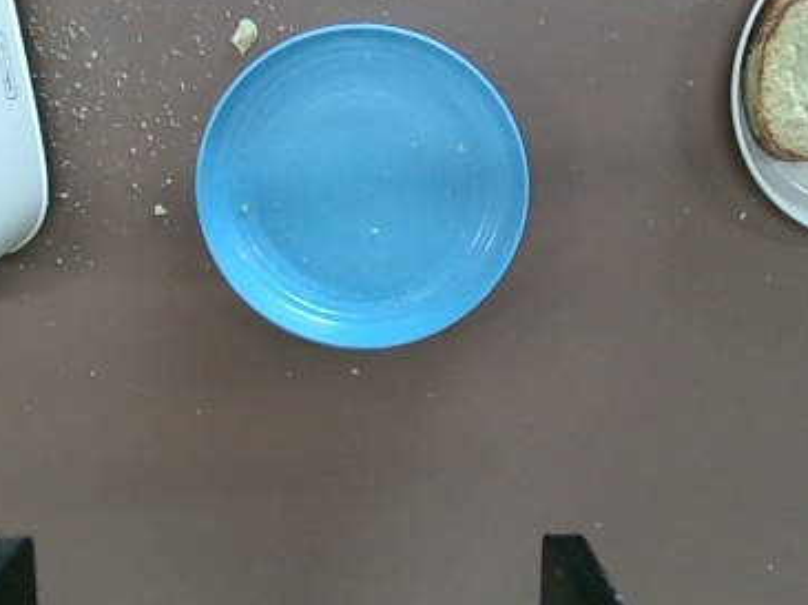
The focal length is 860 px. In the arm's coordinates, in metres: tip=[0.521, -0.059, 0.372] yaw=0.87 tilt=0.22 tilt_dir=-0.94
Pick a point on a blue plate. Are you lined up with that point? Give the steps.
Blue plate: pixel (361, 169)
Spot straight below the gripper: (359, 147)
Error right in the image ≈ 0.001 m
Error up in the image ≈ -0.014 m
Image right, in the arm's axes = (cos(yaw), sin(yaw)) = (cos(0.87), sin(0.87)) = (0.645, 0.764)
Image up, in the arm's axes = (-sin(yaw), cos(yaw)) = (-0.764, 0.645)
Move = error right × image right + error up × image up = 0.001 × (0.645, 0.764) + (-0.014) × (-0.764, 0.645) = (0.011, -0.008) m
New position = tip + move = (0.521, -0.059) + (0.011, -0.008) = (0.532, -0.067) m
Distance to move = √(0.011² + (-0.008)²) = 0.014 m
Lined up (within 0.02 m)? 0.014 < 0.02, so yes
